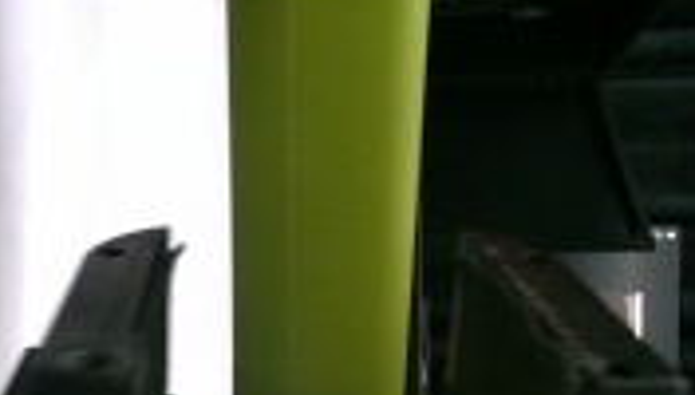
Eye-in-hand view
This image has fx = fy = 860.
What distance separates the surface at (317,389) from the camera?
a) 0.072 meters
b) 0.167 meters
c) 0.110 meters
c)
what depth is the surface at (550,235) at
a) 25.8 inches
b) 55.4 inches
b)
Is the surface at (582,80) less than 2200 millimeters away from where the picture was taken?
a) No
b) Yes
b)
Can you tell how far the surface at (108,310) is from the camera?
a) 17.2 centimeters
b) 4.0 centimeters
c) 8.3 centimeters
c)
